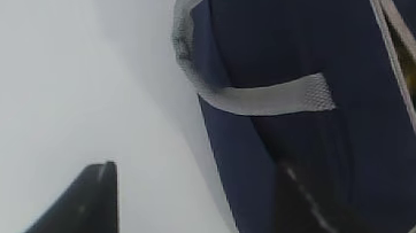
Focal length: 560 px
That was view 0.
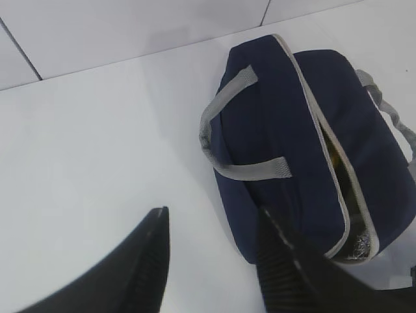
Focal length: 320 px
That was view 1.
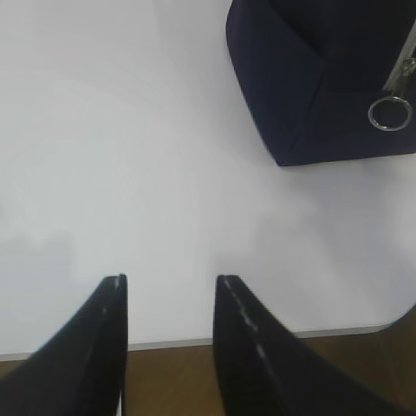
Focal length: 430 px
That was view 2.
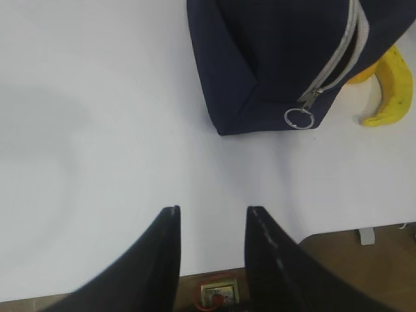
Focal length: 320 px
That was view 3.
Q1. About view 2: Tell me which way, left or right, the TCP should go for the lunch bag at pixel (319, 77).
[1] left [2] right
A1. [2] right

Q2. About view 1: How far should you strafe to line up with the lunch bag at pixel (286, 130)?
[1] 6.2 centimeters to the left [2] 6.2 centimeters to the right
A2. [2] 6.2 centimeters to the right

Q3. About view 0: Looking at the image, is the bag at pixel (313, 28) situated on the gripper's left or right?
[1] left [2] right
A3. [2] right

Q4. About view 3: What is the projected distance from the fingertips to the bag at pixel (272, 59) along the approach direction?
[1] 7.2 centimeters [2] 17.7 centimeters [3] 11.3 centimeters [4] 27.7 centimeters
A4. [2] 17.7 centimeters

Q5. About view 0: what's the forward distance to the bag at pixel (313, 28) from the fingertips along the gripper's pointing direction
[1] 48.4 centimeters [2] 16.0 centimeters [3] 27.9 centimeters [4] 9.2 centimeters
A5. [2] 16.0 centimeters

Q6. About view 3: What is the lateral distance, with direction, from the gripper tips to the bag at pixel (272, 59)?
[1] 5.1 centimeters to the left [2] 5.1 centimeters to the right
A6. [2] 5.1 centimeters to the right

